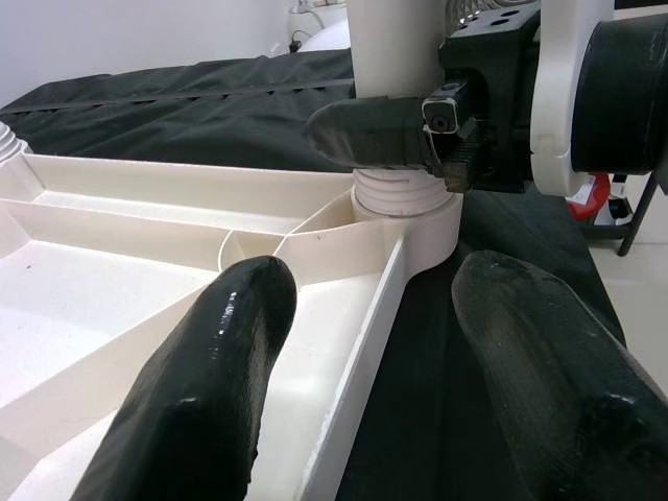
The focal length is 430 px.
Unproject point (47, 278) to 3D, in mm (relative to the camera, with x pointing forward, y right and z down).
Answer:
(250, -173, 17)

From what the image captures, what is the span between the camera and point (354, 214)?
200mm

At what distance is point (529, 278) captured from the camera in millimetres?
76

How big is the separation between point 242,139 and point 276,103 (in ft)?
0.22

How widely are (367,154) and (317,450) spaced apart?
0.10m

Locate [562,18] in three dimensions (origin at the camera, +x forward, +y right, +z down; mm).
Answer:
(110, 59, -61)

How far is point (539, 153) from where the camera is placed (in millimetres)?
121

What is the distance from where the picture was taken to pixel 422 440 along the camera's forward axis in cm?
13.9

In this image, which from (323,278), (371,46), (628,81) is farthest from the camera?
(323,278)

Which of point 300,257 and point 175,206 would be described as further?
point 175,206

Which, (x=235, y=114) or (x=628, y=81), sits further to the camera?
(x=235, y=114)

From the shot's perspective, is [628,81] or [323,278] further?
[323,278]

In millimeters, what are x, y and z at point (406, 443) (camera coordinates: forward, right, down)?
(140, 23, 64)

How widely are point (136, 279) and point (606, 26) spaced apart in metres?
0.23

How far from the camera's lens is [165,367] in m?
0.06

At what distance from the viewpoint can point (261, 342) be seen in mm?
72

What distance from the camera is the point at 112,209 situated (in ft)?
0.96

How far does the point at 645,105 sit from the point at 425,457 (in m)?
0.12

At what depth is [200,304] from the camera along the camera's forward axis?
7.3cm

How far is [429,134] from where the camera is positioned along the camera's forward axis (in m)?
0.13

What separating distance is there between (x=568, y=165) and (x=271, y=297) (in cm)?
9.4

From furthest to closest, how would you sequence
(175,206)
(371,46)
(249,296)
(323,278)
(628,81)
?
(175,206) > (323,278) > (371,46) > (628,81) > (249,296)
